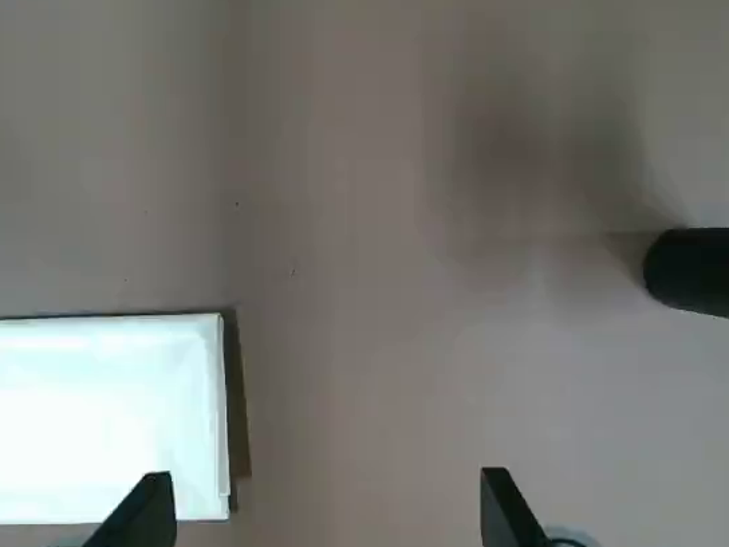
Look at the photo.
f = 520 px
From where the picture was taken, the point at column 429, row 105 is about 59.8 centimetres away.
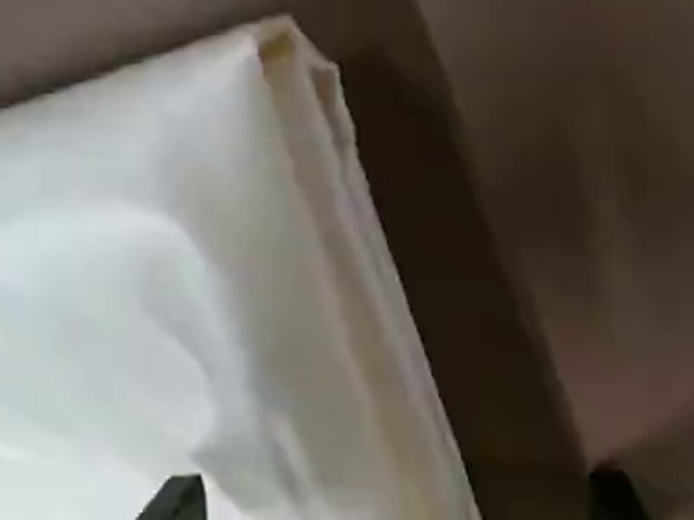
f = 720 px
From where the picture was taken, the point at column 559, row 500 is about 14.6 centimetres away.
